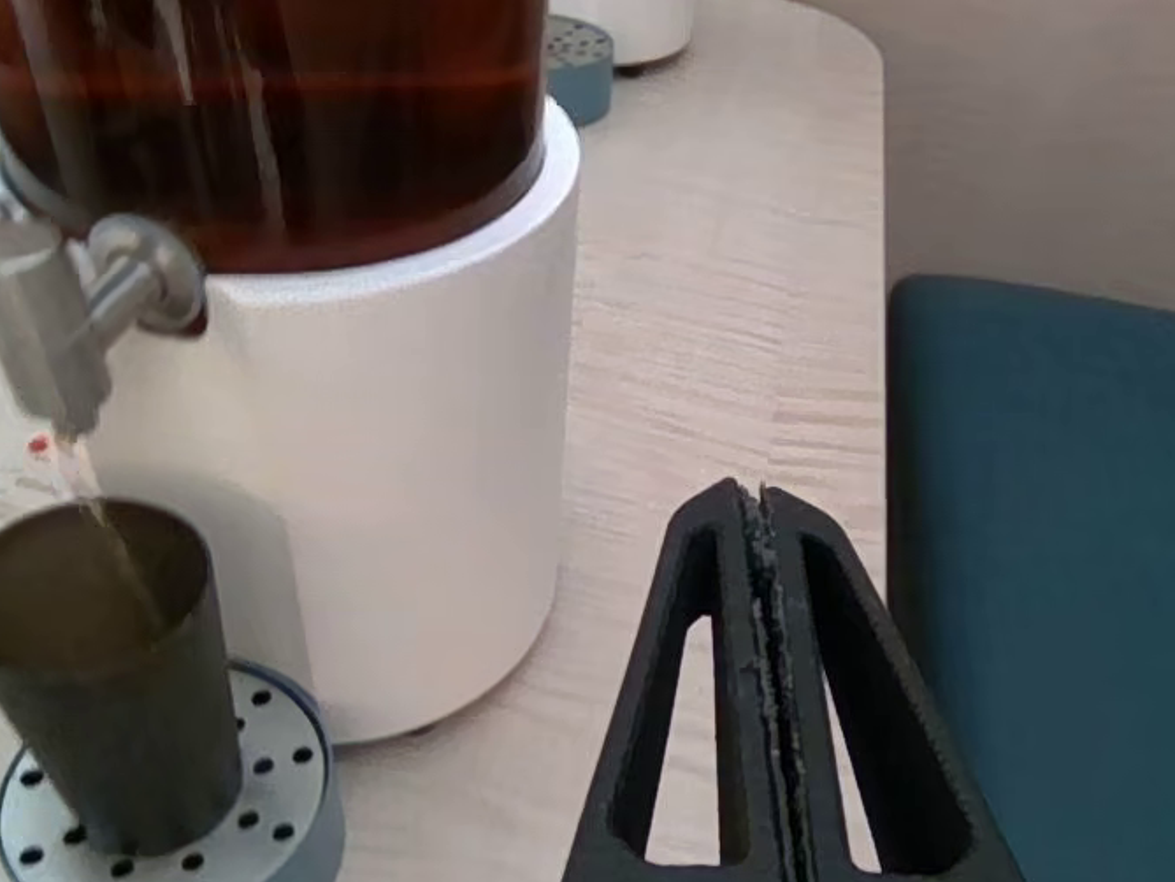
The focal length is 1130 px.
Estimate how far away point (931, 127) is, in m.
1.314
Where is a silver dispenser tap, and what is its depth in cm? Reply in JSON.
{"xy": [58, 317], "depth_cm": 29.0}
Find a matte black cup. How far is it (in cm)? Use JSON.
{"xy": [83, 601], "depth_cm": 36.8}
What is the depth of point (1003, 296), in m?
1.393
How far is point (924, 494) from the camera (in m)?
1.134
